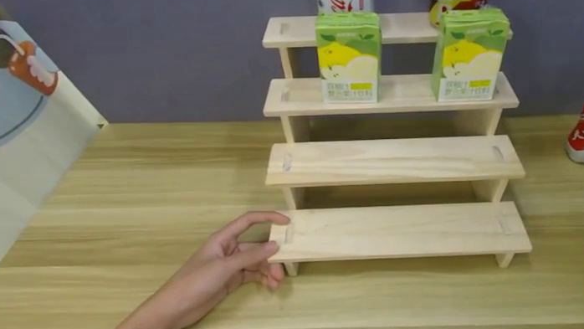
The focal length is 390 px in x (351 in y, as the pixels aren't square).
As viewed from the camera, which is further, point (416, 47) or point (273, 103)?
point (416, 47)

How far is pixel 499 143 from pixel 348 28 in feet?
0.798

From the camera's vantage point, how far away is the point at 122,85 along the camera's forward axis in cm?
66.1

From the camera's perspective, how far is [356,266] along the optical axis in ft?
1.582

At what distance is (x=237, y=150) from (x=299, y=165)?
0.711 ft

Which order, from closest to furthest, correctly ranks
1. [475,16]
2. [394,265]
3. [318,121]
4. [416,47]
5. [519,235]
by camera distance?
[475,16] < [519,235] < [394,265] < [416,47] < [318,121]

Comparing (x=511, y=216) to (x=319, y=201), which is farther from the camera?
(x=319, y=201)

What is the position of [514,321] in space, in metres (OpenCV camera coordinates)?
(0.236, 0.188, 0.411)

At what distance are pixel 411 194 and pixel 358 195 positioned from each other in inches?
2.98

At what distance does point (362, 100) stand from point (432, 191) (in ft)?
0.702

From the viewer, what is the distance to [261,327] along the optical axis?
1.523 feet

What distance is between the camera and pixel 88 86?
674 mm

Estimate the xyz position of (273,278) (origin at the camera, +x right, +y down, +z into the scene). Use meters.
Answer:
(-0.018, 0.136, 0.458)

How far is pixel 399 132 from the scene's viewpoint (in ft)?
2.150

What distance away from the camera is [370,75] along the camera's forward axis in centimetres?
40.3

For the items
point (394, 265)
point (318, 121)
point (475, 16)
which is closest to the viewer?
point (475, 16)

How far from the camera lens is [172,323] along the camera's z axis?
0.439m

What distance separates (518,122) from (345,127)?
0.977 ft

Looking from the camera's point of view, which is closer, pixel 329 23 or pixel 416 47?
pixel 329 23

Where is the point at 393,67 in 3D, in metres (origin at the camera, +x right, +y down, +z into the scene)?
(0.150, -0.159, 0.556)

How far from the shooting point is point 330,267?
49.1cm

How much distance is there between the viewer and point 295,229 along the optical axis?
0.476 metres

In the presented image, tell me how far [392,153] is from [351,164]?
0.165 feet
